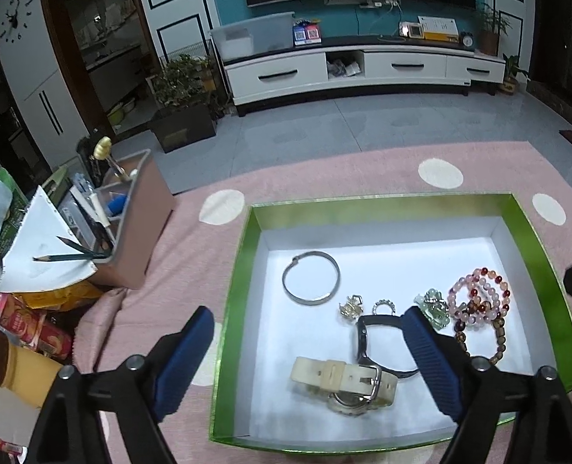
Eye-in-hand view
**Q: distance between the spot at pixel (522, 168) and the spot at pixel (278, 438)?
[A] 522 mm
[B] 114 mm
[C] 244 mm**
A

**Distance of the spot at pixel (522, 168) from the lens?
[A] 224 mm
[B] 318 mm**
B

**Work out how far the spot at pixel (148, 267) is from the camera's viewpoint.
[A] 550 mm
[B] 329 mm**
B

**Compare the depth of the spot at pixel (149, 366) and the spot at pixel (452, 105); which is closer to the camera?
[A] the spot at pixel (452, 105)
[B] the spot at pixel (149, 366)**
B

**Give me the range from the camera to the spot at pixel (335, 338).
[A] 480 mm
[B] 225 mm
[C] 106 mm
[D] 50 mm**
B

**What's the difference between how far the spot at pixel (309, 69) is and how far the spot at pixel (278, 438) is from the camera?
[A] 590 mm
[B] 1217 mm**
B

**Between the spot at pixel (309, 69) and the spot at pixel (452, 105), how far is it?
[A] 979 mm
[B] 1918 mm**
A

